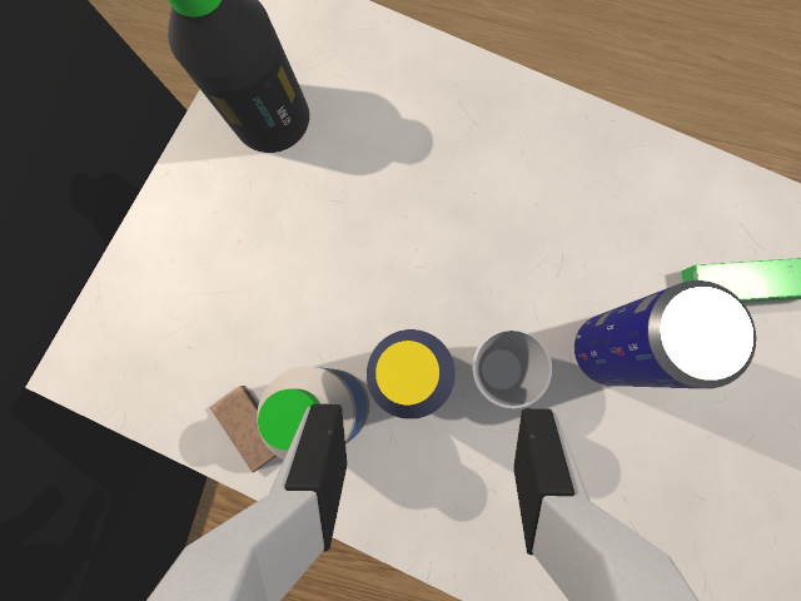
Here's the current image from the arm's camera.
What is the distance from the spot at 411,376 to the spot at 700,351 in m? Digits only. 0.138
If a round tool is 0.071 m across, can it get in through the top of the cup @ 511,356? No.
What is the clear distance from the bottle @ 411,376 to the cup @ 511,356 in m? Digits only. 0.013
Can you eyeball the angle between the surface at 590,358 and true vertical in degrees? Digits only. 0
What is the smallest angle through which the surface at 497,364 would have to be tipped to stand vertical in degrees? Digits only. 90
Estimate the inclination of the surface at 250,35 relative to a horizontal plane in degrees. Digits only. 58
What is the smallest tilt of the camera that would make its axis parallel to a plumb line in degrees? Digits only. 10
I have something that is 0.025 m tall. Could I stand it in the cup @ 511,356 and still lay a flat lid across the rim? Yes.
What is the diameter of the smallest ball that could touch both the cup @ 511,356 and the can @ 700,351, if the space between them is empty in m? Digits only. 0.030
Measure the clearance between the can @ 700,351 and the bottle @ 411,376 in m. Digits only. 0.093
